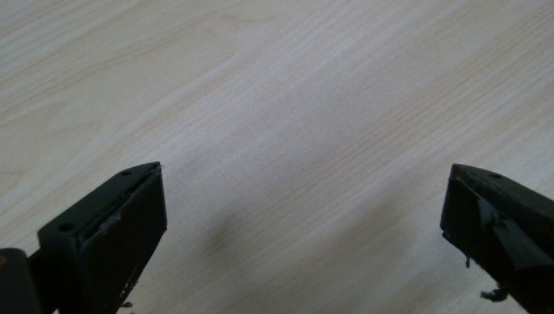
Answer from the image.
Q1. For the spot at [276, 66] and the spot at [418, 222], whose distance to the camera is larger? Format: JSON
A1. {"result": "spot at [276, 66]"}

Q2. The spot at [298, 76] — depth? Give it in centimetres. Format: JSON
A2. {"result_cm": 13.5}

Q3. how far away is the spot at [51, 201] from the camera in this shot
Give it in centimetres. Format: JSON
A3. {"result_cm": 12.7}

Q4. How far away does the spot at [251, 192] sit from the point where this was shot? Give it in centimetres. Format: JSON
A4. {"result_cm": 12.1}

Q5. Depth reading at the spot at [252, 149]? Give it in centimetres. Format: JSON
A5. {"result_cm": 12.6}

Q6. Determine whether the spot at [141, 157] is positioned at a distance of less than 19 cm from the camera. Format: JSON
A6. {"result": true}

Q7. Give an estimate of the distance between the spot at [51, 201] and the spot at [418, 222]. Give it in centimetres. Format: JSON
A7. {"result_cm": 15.8}

